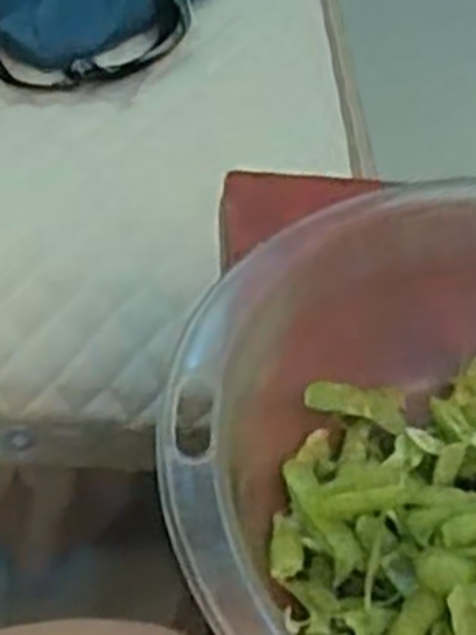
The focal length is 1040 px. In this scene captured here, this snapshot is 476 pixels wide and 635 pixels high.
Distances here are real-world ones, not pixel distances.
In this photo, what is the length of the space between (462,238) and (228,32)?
1.763 feet

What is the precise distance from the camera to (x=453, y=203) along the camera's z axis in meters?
0.398

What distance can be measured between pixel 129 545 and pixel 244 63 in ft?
1.322

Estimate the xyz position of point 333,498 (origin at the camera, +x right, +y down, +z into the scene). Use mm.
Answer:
(33, 63, 374)

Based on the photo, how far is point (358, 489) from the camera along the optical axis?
37.2 centimetres

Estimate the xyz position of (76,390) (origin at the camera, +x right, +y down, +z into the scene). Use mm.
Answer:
(-114, 51, 732)

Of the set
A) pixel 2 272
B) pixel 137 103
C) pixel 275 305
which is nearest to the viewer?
pixel 275 305

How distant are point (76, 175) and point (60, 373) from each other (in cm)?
15.8

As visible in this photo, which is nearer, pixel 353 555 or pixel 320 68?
pixel 353 555

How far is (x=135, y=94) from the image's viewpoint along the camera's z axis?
0.826 m

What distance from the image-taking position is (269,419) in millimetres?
399

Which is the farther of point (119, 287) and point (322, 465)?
point (119, 287)

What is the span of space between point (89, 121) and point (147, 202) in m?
0.091

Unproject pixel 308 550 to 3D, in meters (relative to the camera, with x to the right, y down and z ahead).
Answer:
(0.025, 0.083, 0.385)

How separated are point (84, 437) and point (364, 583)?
41.1 centimetres

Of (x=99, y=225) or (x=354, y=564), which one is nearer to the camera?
(x=354, y=564)

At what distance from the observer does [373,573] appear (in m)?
0.367

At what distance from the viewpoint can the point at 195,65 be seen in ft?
2.811

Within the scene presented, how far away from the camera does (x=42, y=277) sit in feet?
2.421

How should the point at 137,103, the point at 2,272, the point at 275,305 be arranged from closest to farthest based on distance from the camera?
the point at 275,305 < the point at 2,272 < the point at 137,103

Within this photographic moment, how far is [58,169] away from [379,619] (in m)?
0.508

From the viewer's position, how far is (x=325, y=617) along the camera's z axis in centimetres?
36.1

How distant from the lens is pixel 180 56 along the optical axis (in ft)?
2.826
